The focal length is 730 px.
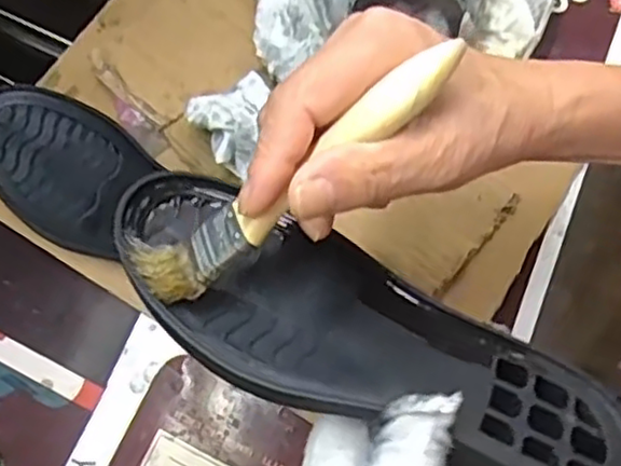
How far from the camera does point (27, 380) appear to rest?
16.69 inches

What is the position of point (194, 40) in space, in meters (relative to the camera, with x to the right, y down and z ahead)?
(-0.075, -0.124, 0.468)

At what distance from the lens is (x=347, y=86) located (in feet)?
0.80

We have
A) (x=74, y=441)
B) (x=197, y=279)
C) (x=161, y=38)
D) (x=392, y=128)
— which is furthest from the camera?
(x=161, y=38)

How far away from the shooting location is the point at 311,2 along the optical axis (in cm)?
45.5

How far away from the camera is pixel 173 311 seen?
274mm

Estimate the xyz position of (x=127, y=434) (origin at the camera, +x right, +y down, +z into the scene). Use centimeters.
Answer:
(-10.4, 11.4, 41.4)

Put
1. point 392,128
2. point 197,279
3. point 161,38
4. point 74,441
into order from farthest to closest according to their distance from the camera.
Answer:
point 161,38 → point 74,441 → point 197,279 → point 392,128

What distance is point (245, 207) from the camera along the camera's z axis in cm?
25.1

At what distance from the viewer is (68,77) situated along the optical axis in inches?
18.47

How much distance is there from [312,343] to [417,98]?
98 millimetres

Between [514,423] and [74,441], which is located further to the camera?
[74,441]

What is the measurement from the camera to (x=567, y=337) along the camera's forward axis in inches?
49.86

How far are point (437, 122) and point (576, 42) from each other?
0.935 feet

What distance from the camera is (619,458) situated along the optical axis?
256 mm

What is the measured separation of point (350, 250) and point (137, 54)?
0.24 m

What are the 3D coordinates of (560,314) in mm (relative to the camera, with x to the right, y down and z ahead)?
(438, 143, 1270)

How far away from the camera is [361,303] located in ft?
0.94

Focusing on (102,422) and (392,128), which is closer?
(392,128)

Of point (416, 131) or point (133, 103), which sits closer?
point (416, 131)

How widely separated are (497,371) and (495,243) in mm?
163

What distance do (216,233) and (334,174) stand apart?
5.5 cm

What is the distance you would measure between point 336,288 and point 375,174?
0.220ft
